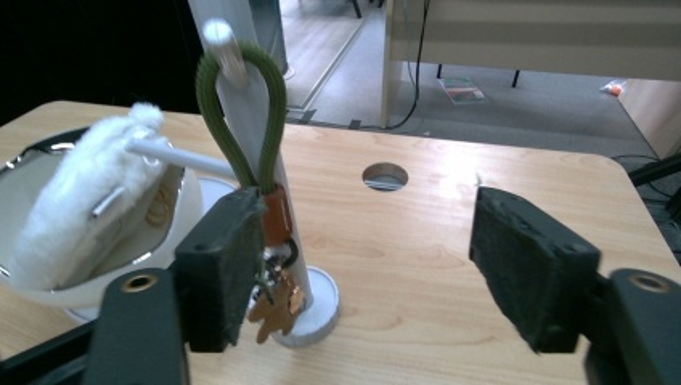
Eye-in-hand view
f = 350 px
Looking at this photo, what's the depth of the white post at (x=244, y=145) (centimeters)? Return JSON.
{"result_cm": 14.4}
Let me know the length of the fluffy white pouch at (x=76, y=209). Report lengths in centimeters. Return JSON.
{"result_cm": 13.0}
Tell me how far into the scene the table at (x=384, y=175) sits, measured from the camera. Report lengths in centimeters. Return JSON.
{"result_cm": 39.9}
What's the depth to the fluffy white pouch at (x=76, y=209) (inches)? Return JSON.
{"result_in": 6.9}
